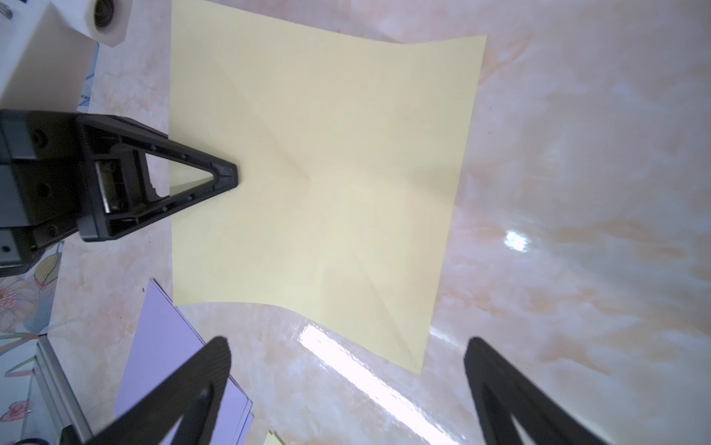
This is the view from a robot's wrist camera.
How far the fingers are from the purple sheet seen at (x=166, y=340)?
About 298 mm.
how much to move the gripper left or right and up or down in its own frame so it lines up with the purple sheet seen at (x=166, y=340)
212 mm to the left / 163 mm down.
